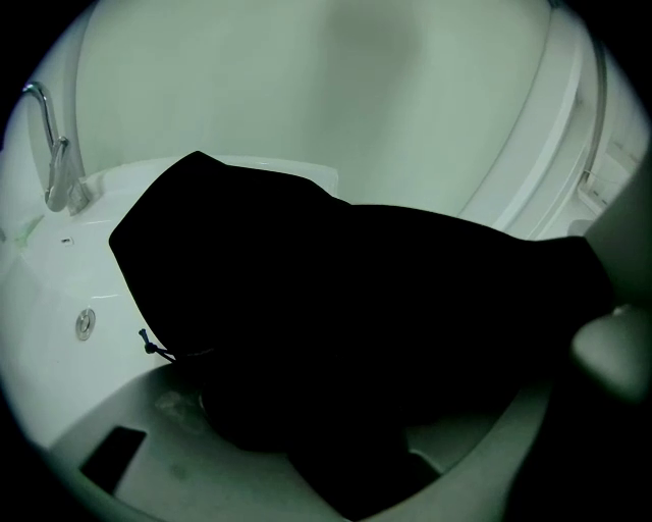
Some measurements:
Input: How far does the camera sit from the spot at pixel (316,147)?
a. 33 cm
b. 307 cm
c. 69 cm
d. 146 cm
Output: a.
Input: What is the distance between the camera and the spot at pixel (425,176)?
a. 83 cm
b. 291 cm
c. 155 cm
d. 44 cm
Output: d.
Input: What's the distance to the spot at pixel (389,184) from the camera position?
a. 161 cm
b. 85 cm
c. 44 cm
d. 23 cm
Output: c.
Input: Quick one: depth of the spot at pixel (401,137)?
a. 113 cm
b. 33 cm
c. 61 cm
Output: b.
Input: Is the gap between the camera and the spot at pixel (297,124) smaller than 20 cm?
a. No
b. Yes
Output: a.
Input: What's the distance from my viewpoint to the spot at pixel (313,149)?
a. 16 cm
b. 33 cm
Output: b.
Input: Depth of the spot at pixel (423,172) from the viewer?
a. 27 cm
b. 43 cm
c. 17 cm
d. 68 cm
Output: b.
